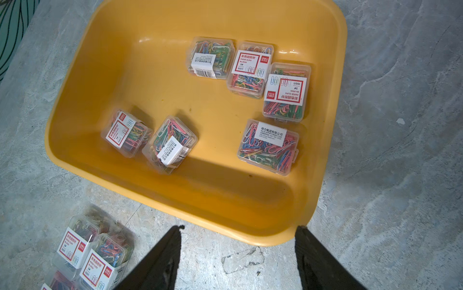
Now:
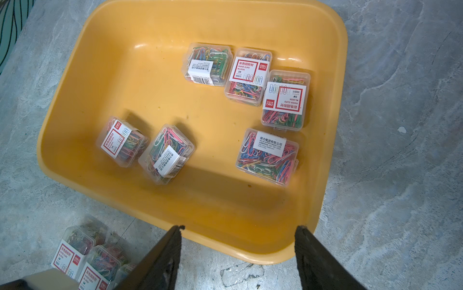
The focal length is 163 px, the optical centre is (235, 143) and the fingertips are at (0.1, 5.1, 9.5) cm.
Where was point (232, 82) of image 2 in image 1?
[234, 75]
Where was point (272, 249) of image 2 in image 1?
[272, 232]
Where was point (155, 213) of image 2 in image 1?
[159, 200]
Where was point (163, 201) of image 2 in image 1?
[166, 189]
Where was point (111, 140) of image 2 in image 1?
[115, 131]
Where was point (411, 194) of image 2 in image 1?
[408, 184]
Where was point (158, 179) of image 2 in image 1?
[161, 169]
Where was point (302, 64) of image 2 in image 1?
[303, 57]
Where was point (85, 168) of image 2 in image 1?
[91, 158]
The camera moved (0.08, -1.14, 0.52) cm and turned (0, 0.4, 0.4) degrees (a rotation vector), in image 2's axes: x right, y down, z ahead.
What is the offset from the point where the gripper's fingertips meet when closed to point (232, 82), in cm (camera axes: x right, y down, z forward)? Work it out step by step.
Same point in image 1: (234, 75)
Lens distortion: small
With the camera's turn undone = (234, 75) rotated by (0, -0.4, -0.4) degrees = (232, 75)
Shift in y = 75 - 82 = -7 px, too small to triangulate
Depth ≈ 22.0 cm
Right of the camera ≈ -0.3 cm
Down from the camera ≈ -7.7 cm
From the fingertips = (right, down, depth) - fingertips = (-0.3, -7.7, 22.0) - (0.1, 5.1, 9.5) = (-0.4, -12.8, 12.5) cm
Between the fingers? no
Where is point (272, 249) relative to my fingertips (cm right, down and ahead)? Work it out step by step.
Same point in image 1: (272, 232)
Lens distortion: small
With the camera's turn undone = (272, 232) rotated by (0, -0.4, -0.4) degrees = (271, 232)
Shift in y = 232 - 249 = -17 px
Pixels from centre = 232 - 143 = 89 px
Depth = (focal length * move down - pixels from centre * move ahead) / shift = (163 * (-1.14) - 89 * 0.52) / (-17) = (-185.82 - 46.28) / (-17) = -232.1 / (-17) = 13.7 cm
Right of the camera ≈ 3.1 cm
Down from the camera ≈ 8.4 cm
From the fingertips = (right, down, depth) - fingertips = (3.1, 8.4, 13.7) - (0.1, 5.1, 9.5) = (3.0, 3.3, 4.2) cm
Between the fingers? no
